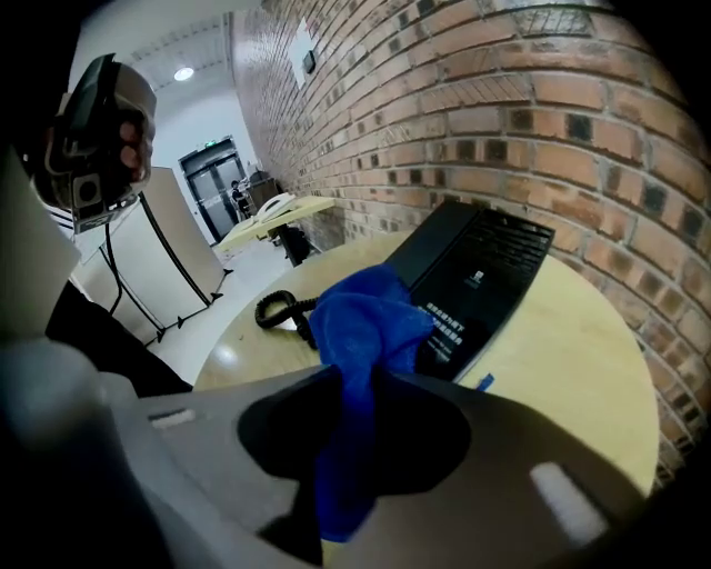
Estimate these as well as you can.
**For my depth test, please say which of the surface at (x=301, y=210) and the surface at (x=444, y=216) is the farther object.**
surface at (x=301, y=210)

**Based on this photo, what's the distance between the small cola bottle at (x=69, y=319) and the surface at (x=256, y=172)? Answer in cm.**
No small cola bottle in view

